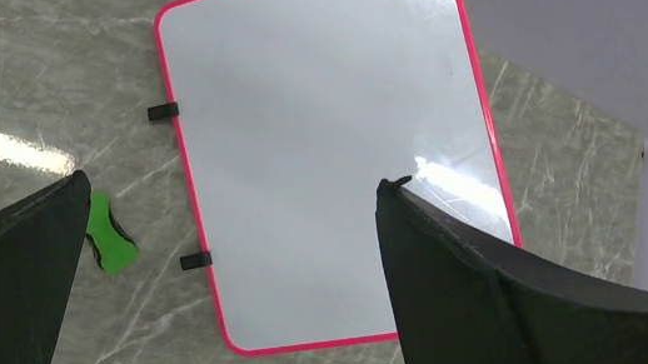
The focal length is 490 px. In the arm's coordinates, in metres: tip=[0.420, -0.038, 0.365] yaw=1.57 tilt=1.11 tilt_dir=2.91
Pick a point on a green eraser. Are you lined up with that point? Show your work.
Green eraser: pixel (116, 252)
Where the gripper would land, going straight down: (95, 207)
Error right in the picture: about 0.020 m
Error up in the picture: about -0.040 m
Picture right, in the arm's axes = (cos(yaw), sin(yaw)) = (cos(1.57), sin(1.57)) = (0.001, 1.000)
Picture up, in the arm's axes = (-sin(yaw), cos(yaw)) = (-1.000, 0.001)
Move = error right * picture right + error up * picture up = 0.020 * (0.001, 1.000) + (-0.040) * (-1.000, 0.001) = (0.040, 0.020) m
Goal = tip + move = (0.420, -0.038) + (0.040, 0.020) = (0.460, -0.018) m
Length of the move = sqrt(0.040^2 + 0.020^2) = 0.045 m
Lined up (within 0.02 m)? 0.045 >= 0.02, so no
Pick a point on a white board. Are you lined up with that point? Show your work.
White board: pixel (322, 74)
Where the gripper would land, going straight down: (95, 207)
Error right in the picture: about 0.175 m
Error up in the picture: about 0.120 m
Picture right, in the arm's axes = (cos(yaw), sin(yaw)) = (cos(1.57), sin(1.57)) = (0.001, 1.000)
Picture up, in the arm's axes = (-sin(yaw), cos(yaw)) = (-1.000, 0.001)
Move = error right * picture right + error up * picture up = 0.175 * (0.001, 1.000) + 0.120 * (-1.000, 0.001) = (-0.120, 0.175) m
Goal = tip + move = (0.420, -0.038) + (-0.120, 0.175) = (0.300, 0.137) m
Length of the move = sqrt((-0.120)^2 + 0.175^2) = 0.212 m
Lined up (within 0.02 m)? 0.212 >= 0.02, so no
